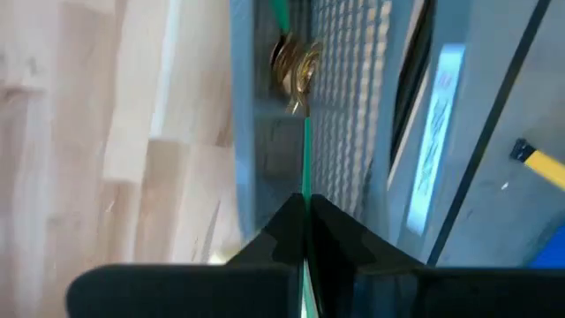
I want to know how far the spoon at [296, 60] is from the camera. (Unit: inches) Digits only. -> 12.0
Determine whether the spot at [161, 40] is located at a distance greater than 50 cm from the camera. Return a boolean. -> False
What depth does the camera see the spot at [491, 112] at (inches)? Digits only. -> 53.1
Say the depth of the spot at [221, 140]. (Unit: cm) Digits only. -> 32.2
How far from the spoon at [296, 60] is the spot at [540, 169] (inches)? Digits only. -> 63.6
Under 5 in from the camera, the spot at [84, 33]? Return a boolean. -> False
